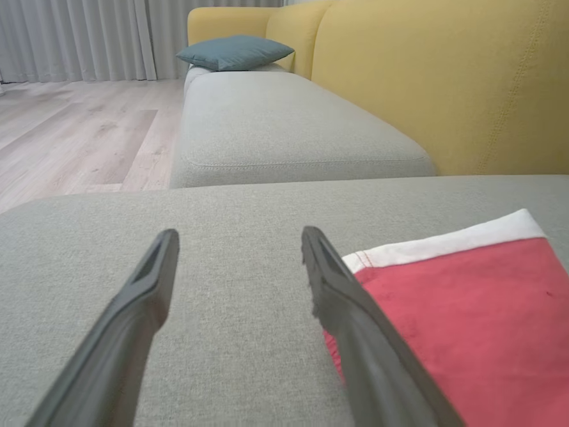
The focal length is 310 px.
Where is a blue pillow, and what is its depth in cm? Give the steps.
Position in the image: (240, 52)
Edge pixels: (179, 53), (291, 53)
Span in pixels = 291 - 179 = 112 px
Physical span ~ 62.7 cm
Depth = focal length * physical span / span in pixels = 310 * 62.7 / 112 = 173.5 cm
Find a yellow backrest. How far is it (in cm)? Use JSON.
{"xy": [495, 63], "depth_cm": 55.0}
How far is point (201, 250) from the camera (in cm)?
30.4
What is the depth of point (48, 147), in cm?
163.3
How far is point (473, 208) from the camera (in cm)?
36.5
